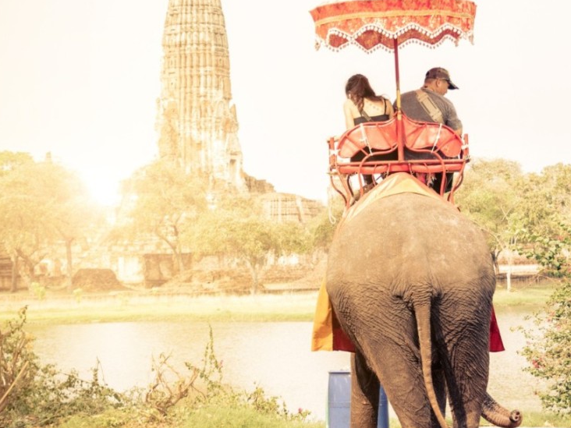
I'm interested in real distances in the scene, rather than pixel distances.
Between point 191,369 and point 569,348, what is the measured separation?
371 cm

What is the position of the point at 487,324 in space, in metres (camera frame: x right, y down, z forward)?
(1.20, 0.66, 7.54)

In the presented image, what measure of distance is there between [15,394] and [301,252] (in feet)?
159

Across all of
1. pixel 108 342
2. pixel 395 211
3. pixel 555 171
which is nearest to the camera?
pixel 395 211

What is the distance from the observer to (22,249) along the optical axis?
191ft

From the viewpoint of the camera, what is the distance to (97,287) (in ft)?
199

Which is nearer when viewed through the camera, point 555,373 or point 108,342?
point 555,373

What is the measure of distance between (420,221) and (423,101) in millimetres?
1337

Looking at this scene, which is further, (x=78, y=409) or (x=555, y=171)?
(x=555, y=171)

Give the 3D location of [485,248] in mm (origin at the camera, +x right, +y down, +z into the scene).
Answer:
(1211, 209, 7638)

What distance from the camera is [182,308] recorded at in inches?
2067

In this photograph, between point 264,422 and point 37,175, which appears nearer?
point 264,422

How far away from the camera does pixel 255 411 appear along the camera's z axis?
12208mm

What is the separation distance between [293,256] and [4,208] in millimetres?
14298

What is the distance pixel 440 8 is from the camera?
8716 millimetres

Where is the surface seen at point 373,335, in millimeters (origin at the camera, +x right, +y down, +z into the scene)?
(518, 717, 7484)

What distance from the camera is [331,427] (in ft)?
30.2

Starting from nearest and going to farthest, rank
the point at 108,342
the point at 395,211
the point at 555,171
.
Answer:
the point at 395,211 < the point at 108,342 < the point at 555,171

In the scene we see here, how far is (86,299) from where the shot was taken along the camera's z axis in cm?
5546

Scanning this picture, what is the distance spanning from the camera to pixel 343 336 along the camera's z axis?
8.34 meters

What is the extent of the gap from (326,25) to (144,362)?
27.0 metres

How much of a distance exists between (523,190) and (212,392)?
39.7 meters

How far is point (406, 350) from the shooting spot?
741 cm
